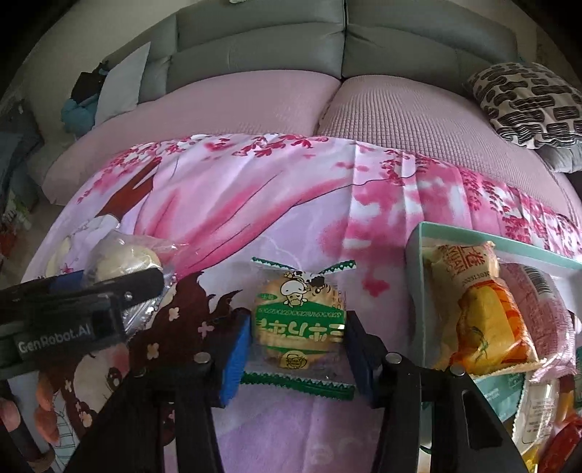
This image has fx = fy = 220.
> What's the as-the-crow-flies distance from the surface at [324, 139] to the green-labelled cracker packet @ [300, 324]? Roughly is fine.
About 22 cm apart.
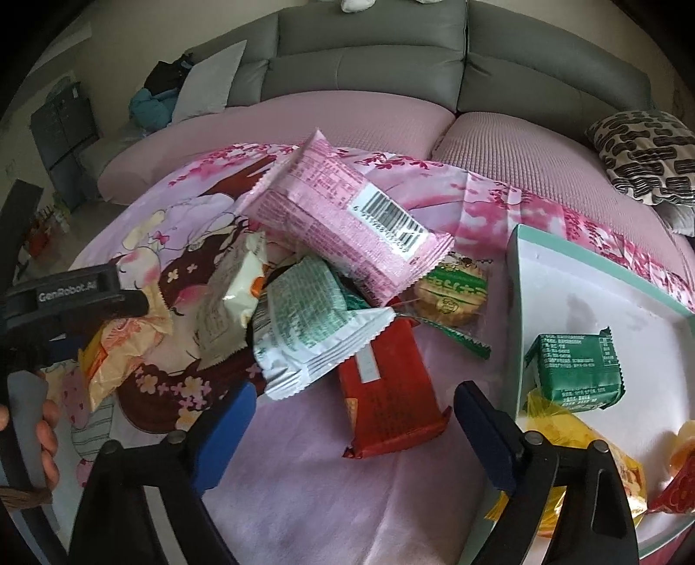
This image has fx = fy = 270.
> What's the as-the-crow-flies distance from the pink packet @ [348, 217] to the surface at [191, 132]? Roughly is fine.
About 92 cm apart.
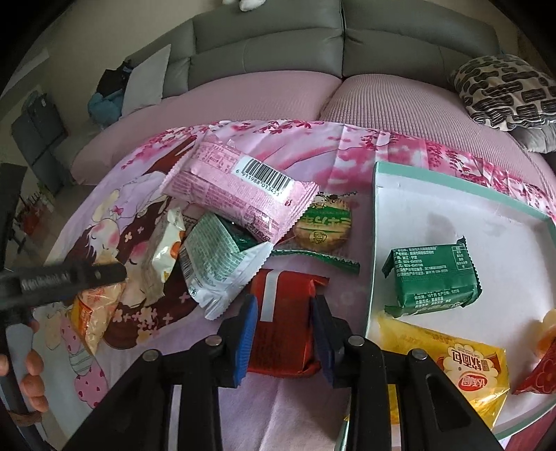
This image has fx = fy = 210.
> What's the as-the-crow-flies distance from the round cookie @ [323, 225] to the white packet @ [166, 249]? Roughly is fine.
About 12 cm apart.
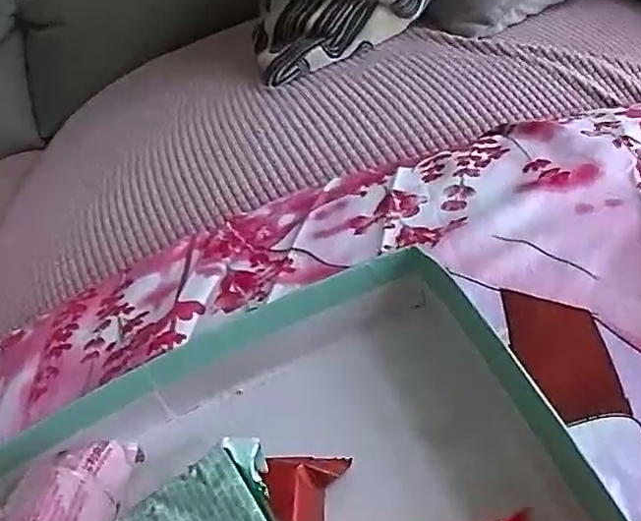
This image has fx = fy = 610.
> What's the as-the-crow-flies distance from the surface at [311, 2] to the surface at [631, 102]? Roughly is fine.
About 27 cm apart.
